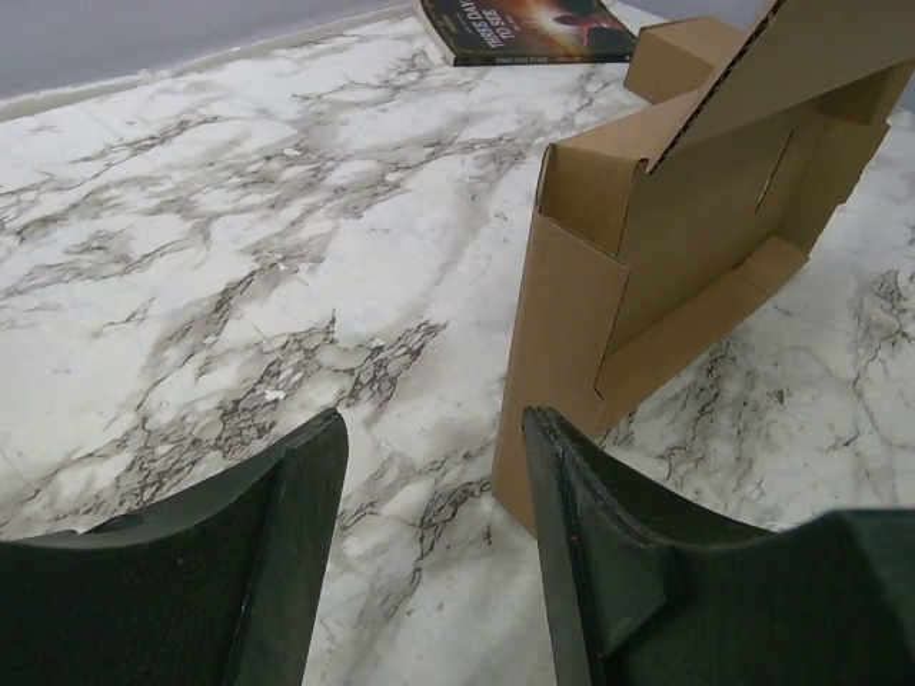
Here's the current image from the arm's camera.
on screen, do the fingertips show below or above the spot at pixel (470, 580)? above
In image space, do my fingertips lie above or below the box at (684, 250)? below
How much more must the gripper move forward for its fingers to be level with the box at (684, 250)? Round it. about 12cm
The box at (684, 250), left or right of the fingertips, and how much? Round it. right by 11cm
